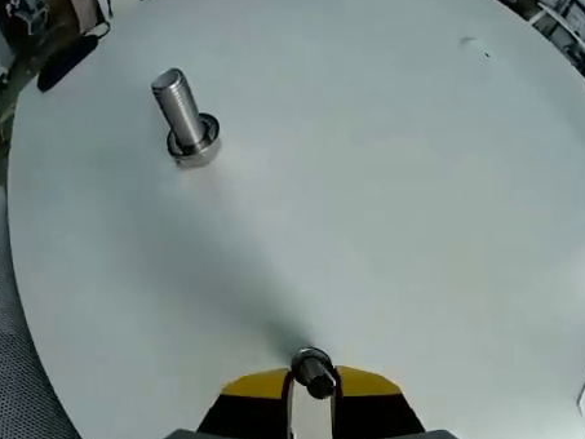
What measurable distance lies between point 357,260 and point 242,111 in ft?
0.446

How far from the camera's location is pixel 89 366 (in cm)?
12.4

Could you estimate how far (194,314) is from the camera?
0.140 m

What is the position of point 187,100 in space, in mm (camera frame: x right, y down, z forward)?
(-57, -66, 131)

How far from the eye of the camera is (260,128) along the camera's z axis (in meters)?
0.187

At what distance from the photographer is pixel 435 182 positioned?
0.569 feet

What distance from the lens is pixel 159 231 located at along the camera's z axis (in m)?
0.158

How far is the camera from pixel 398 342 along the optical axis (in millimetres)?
135

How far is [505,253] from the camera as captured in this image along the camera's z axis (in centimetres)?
15.5

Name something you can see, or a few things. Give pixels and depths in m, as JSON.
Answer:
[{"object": "threaded stud", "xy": [181, 119], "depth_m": 0.139}, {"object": "white table", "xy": [411, 200], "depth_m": 0.168}]

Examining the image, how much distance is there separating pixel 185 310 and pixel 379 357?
113 millimetres

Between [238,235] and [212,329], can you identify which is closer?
[212,329]

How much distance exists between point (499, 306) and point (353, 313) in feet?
0.356

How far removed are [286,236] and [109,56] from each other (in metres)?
0.339

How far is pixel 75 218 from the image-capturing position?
16.2 centimetres

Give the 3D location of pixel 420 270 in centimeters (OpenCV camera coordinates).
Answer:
(7.7, 3.0, 15.0)

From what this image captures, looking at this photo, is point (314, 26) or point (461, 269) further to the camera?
point (314, 26)
